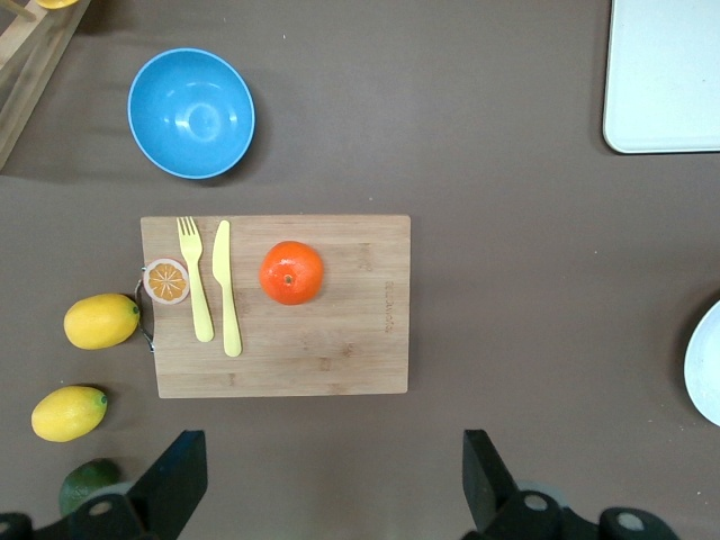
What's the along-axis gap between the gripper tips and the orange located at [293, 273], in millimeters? Around 334 millimeters forward.
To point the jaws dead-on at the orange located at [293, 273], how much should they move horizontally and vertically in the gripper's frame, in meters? It's 0.070 meters to the left and 0.034 meters up.
